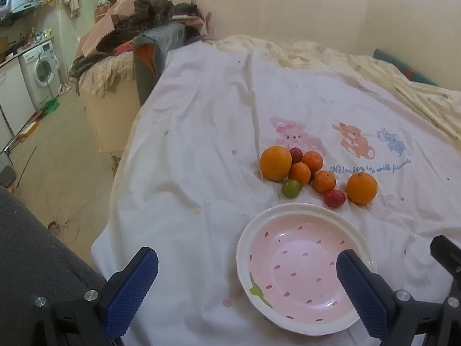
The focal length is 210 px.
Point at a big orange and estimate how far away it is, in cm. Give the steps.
Location: (274, 163)
Endpoints: (269, 179), (281, 147)
Size in the image = √((281 - 269)² + (179 - 147)²) = 34 px
True size ≈ 6.2 cm
Distance from the camera = focal length × true size / size in the image = 210 × 6.2 / 34 = 38.3 cm
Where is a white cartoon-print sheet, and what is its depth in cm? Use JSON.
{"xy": [190, 190], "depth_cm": 30.3}
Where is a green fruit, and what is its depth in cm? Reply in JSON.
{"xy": [292, 188], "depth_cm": 34.8}
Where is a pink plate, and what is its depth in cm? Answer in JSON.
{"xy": [290, 247], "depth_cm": 29.5}
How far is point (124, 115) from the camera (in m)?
0.77
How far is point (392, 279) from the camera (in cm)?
24.6
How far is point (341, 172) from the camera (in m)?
0.41
